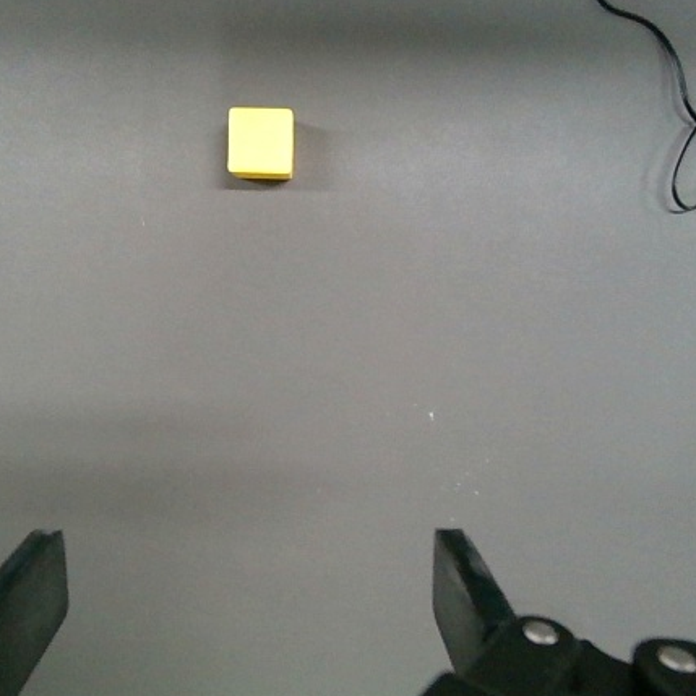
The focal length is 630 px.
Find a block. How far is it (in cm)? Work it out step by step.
Location: (258, 145)
Endpoints: (259, 180), (262, 107)
Size in the image = √((262 - 259)² + (180 - 107)²) = 73 px
Physical size ≈ 5.6 cm
Depth = focal length × physical size / size in the image = 630 × 5.6 / 73 = 48.3 cm
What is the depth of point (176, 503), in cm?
58.9
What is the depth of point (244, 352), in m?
0.56
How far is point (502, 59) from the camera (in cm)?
51.9
